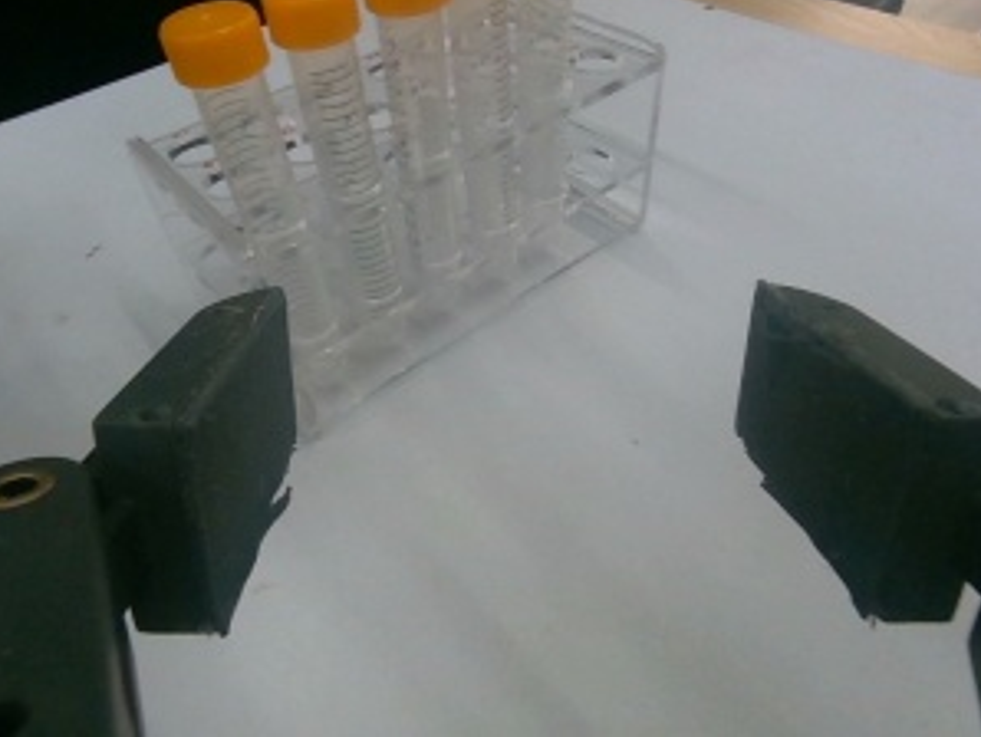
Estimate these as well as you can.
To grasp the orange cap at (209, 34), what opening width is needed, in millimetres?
Roughly 19 mm.
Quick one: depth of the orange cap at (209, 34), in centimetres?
Roughly 14.4 cm.
